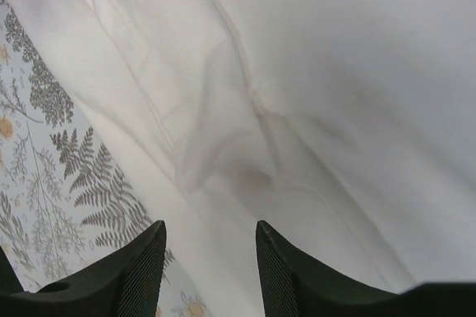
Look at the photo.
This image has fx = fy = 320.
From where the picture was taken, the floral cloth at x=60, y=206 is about 11.5 inches away.
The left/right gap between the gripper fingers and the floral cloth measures 5.4 inches left.
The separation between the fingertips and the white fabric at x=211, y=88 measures 3.9 inches.
